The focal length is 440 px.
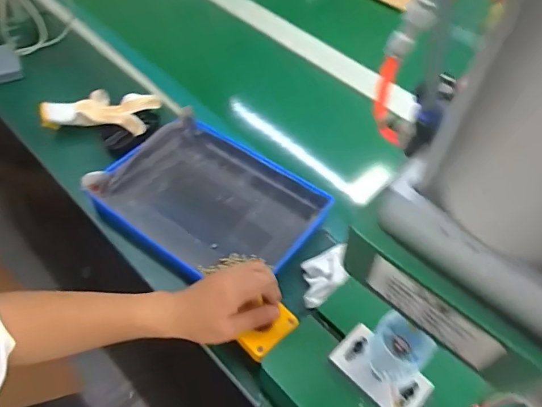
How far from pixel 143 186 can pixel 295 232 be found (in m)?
0.264

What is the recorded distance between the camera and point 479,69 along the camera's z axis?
18.4 centimetres

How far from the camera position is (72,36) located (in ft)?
3.117

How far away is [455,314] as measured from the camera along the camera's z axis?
238mm

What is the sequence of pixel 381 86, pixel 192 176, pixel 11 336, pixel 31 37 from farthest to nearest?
pixel 31 37, pixel 192 176, pixel 11 336, pixel 381 86

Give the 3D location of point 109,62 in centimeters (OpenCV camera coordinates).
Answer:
(-35.3, -30.8, 96.4)

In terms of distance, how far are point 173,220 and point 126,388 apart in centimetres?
77.4

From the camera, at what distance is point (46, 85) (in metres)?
0.909

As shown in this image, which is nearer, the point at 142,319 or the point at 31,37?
the point at 142,319

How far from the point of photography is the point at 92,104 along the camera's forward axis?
2.667 ft

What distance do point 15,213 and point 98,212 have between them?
1129mm

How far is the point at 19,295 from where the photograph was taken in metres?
0.510

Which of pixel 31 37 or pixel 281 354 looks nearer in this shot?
pixel 281 354

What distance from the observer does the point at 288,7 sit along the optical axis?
60.58 inches

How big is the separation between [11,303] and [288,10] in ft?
4.467

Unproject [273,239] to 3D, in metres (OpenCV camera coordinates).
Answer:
(0.004, 0.053, 0.654)

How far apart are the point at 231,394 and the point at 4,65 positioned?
105.2 cm

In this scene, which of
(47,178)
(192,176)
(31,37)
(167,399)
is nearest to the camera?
(192,176)

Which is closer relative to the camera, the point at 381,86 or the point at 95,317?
the point at 381,86

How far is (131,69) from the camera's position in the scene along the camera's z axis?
100.1 centimetres

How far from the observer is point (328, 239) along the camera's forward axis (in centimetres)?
68.3

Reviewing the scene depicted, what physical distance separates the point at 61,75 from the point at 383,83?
808mm

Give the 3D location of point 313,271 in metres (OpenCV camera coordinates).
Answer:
(0.060, 0.098, 0.628)
